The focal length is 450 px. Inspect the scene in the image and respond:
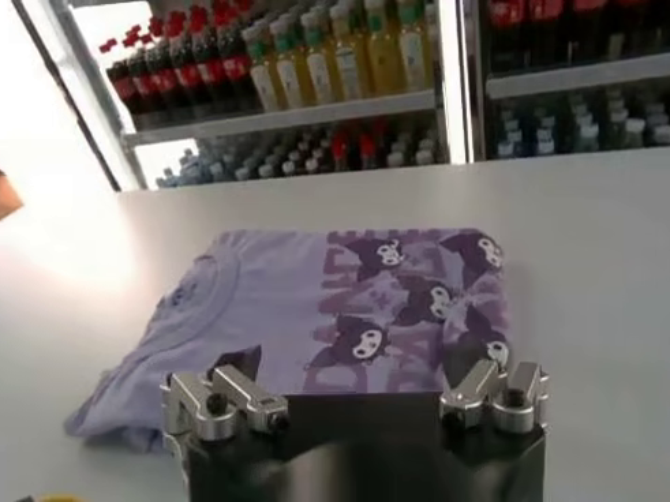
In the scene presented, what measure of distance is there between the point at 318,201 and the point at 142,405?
28.7cm

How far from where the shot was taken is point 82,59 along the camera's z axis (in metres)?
1.16

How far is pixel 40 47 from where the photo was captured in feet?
3.57

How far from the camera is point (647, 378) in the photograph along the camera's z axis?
0.24 m

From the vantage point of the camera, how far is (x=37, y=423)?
1.066 feet

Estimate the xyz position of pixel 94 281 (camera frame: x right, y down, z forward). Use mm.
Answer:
(-253, 32, 474)

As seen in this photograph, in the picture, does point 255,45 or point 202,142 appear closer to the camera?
point 255,45

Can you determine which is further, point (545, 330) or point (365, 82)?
point (365, 82)

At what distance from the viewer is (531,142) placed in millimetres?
1055

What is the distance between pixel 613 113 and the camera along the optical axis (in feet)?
3.28

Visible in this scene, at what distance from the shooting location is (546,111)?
3.646 feet

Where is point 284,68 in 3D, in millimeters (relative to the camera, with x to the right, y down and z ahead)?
(-116, -419, 1043)

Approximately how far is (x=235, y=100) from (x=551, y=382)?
1.06m

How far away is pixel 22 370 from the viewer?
0.38 m

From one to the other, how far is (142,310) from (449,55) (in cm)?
69.2

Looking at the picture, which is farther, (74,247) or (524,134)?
(524,134)

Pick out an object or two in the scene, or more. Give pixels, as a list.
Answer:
- shirt (335, 307)

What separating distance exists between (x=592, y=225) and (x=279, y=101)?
0.88 metres
